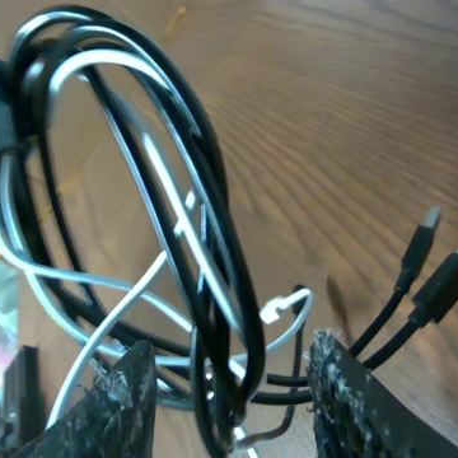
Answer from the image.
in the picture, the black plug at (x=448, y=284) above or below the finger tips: above
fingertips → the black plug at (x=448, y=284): 122 mm
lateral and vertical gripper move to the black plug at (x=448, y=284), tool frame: 94 mm right and 22 mm down
